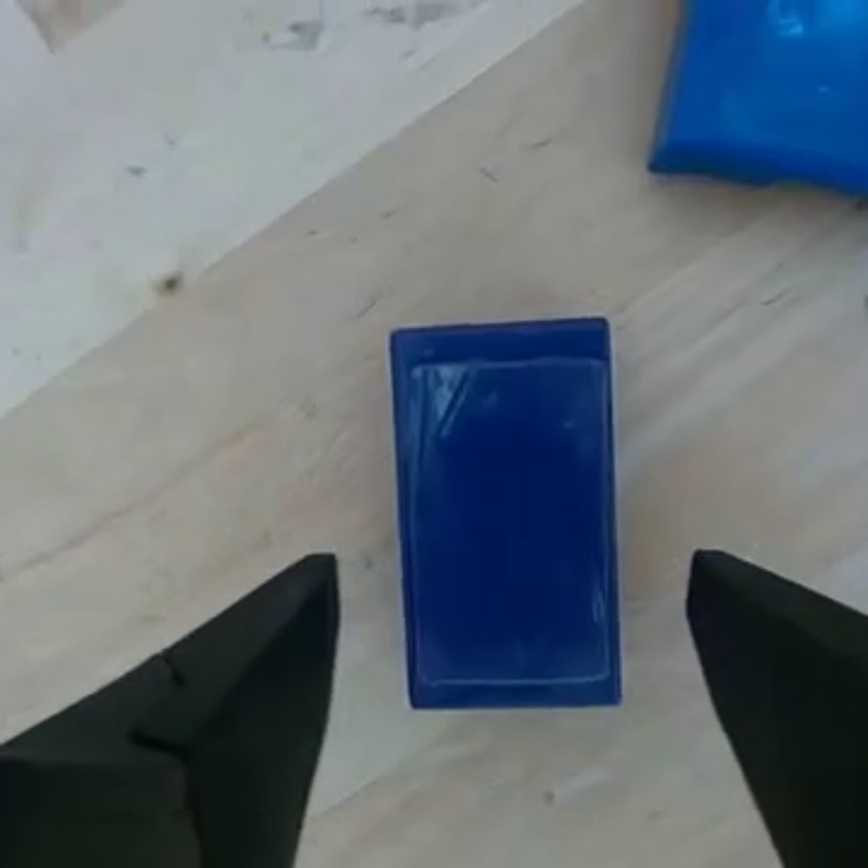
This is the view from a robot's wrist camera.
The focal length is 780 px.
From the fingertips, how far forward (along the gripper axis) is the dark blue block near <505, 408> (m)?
Around 0.019 meters forward.
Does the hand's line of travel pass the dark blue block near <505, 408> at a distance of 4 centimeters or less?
Yep.
